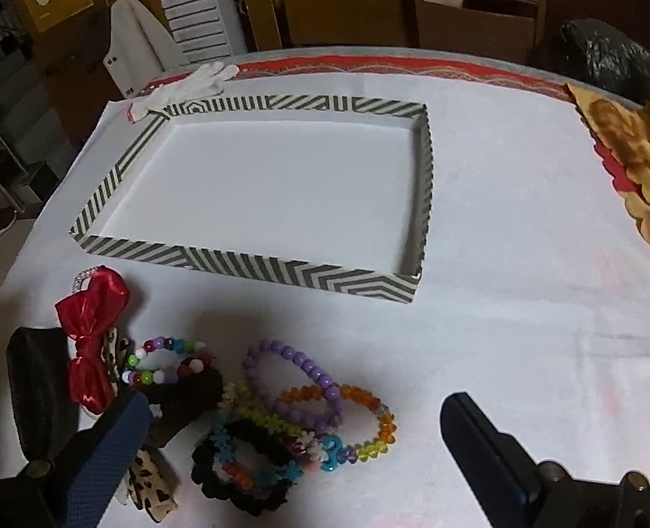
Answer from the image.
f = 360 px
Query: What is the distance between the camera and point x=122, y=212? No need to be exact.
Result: Approx. 35 centimetres.
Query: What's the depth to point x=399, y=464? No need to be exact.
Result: Approx. 19 centimetres.
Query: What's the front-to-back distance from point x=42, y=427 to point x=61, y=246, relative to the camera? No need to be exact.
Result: Approx. 16 centimetres.
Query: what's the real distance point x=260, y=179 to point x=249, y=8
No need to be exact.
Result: Approx. 89 centimetres.
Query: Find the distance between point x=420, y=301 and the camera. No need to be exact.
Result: Approx. 26 centimetres.
